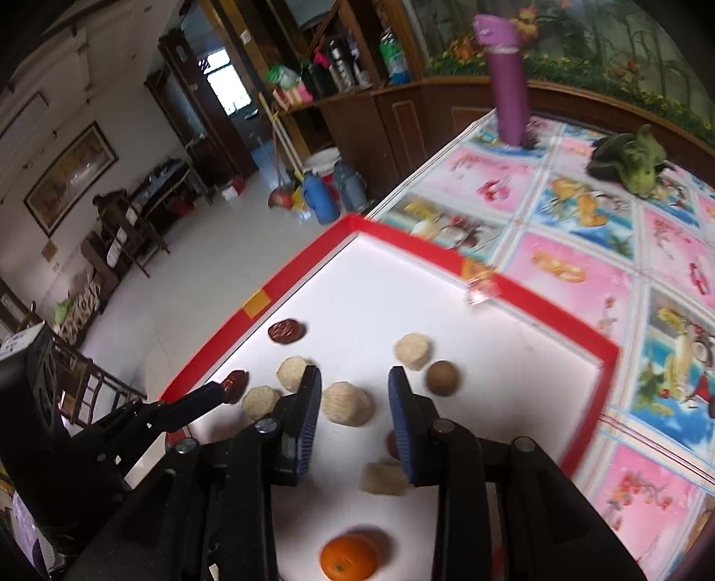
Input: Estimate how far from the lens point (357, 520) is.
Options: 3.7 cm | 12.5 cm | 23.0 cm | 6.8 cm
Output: 12.5 cm
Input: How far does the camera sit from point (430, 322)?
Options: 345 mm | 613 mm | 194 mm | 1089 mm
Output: 194 mm
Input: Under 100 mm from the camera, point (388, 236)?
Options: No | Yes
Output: No
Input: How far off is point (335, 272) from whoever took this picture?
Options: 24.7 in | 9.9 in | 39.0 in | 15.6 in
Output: 9.9 in
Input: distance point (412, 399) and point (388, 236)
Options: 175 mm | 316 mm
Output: 175 mm
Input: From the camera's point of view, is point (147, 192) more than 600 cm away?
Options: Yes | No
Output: No
